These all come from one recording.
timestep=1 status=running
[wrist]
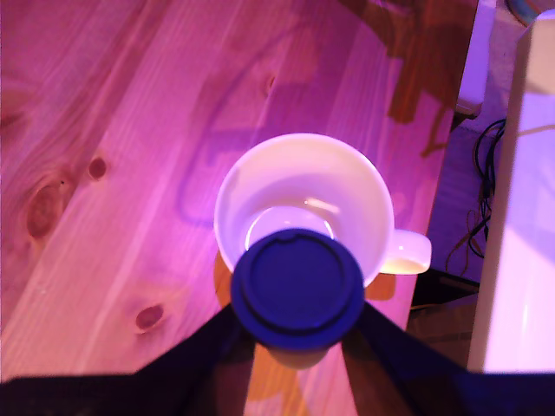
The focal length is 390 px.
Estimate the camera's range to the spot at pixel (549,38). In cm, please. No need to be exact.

31 cm

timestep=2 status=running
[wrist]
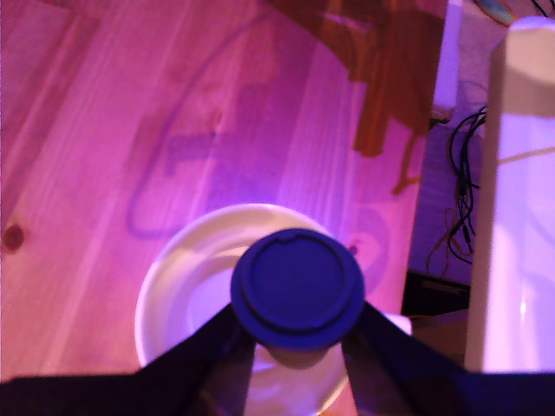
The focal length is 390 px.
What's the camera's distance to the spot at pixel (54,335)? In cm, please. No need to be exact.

21 cm

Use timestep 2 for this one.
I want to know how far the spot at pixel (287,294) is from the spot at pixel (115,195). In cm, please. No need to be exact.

18 cm

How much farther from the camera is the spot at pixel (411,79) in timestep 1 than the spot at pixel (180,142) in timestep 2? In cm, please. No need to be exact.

5 cm

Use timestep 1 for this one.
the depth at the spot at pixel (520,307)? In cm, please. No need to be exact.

25 cm

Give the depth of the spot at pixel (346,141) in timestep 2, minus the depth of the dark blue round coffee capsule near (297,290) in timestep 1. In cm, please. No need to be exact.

18 cm

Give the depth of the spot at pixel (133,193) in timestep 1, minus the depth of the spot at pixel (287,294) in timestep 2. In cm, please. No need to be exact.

17 cm

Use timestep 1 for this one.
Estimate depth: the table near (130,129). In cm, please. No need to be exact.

27 cm

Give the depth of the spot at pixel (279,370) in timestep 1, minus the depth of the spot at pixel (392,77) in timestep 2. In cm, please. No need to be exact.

-5 cm

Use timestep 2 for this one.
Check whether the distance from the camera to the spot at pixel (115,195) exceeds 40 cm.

Nope

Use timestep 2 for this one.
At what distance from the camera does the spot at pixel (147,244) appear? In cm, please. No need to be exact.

23 cm

